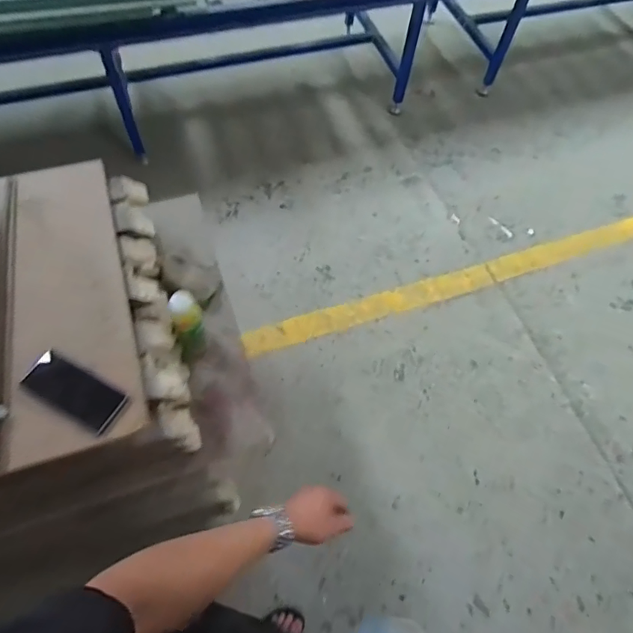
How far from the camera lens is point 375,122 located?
88.77 inches

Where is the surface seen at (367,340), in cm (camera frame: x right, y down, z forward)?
(19.4, 8.9, 174.4)

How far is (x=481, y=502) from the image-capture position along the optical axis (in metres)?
1.485

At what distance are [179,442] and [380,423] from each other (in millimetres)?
901

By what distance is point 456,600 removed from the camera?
4.420 ft

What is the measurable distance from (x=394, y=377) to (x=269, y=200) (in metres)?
0.958

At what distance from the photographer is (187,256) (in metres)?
1.079

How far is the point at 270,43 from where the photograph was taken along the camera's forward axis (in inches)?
93.90

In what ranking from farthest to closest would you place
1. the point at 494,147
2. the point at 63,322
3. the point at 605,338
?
the point at 494,147 → the point at 605,338 → the point at 63,322

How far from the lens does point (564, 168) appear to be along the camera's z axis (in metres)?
2.170

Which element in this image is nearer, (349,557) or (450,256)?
(349,557)

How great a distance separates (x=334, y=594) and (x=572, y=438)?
3.134ft

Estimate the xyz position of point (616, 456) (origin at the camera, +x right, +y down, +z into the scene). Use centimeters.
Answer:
(102.5, 47.9, 157.0)

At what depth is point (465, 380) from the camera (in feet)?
5.486

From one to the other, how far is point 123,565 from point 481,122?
253.2 cm

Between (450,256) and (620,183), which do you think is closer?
(450,256)

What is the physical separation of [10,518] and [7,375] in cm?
29.1

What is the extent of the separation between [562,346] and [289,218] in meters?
1.208

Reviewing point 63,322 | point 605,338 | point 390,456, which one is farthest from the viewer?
point 605,338

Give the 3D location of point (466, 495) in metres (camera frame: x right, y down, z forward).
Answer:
(0.487, 0.582, 1.494)

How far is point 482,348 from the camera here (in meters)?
1.736

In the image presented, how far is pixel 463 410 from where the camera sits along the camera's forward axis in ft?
5.321

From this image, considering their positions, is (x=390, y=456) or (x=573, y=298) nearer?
(x=390, y=456)
